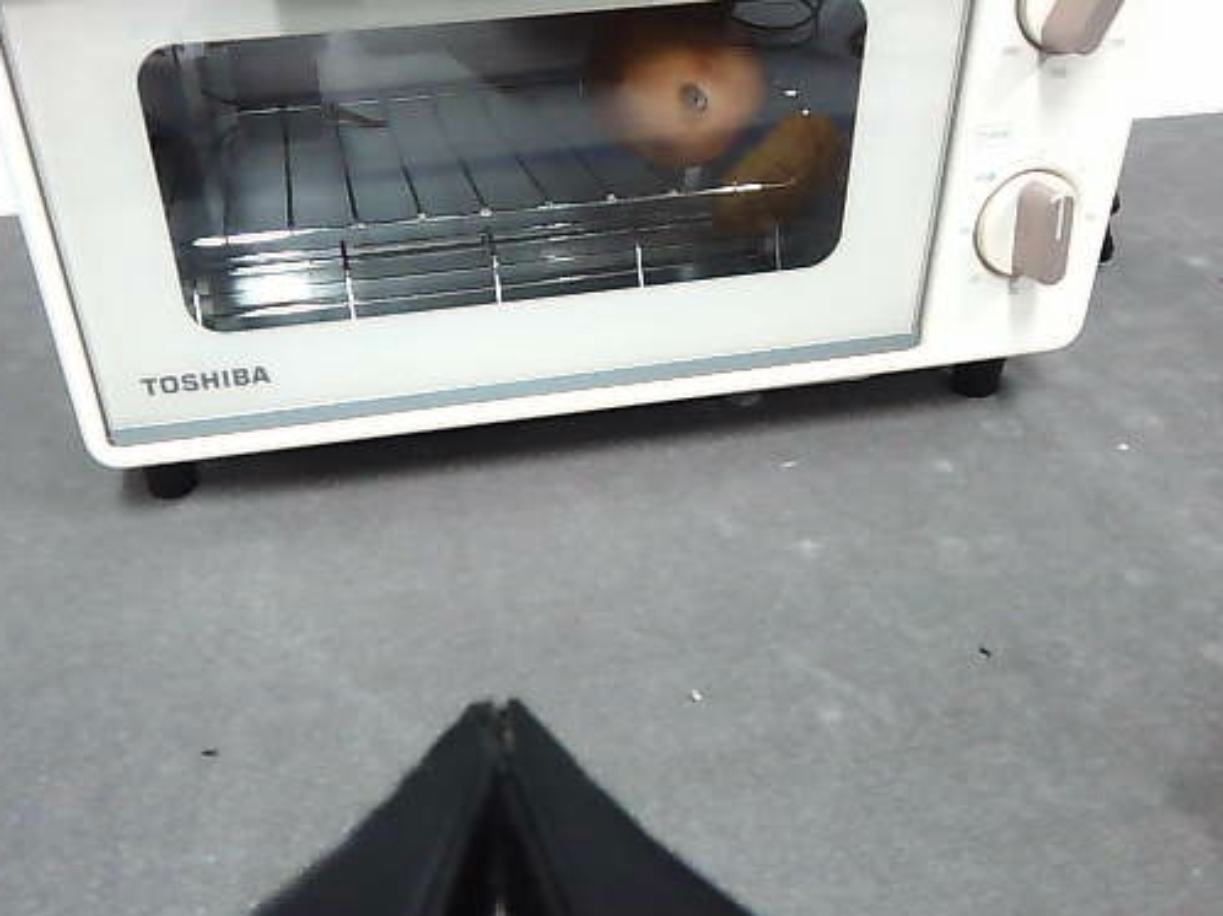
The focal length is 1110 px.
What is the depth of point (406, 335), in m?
0.373
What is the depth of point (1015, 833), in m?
0.265
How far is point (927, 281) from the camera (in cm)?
39.3
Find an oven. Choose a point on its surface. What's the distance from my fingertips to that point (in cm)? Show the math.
Where the fingertips would meet: at (504, 780), depth ~ 12.3 cm
Oven: at (664, 148), depth ~ 35.3 cm
Ahead = object depth - fingertip depth = 35.3 - 12.3 = 23.0 cm
Right of the fingertips ~ 5.2 cm
Down from the fingertips ~ -14.5 cm
Straight-line distance = sqrt(ahead**2 + right**2 + down**2) = sqrt(23.0**2 + 5.2**2 + (-14.5)**2) = 27.7 cm
